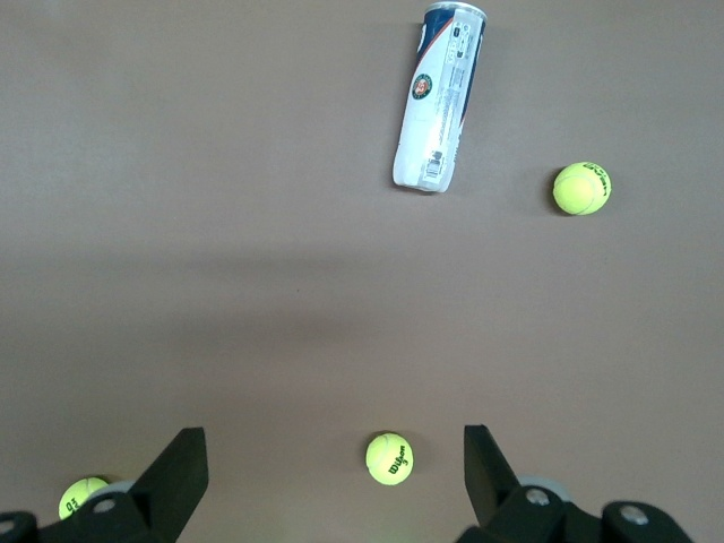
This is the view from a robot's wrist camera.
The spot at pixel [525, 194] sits 23.4 inches from the camera.
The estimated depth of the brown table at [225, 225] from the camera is 24.1 inches.
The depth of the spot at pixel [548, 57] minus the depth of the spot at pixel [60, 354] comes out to -3.4 inches.
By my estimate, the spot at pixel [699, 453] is 25.6 inches from the camera.
